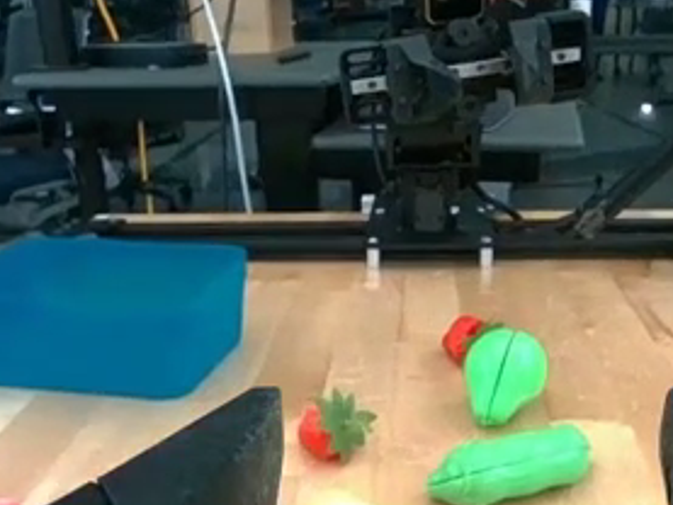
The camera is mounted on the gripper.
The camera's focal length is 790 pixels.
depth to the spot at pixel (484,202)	777 mm
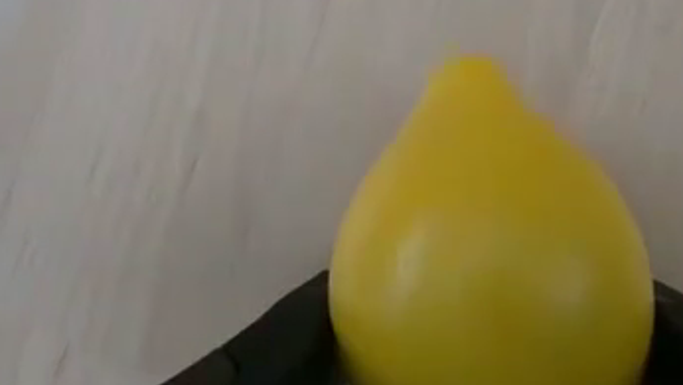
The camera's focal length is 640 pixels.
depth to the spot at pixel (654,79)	108 mm
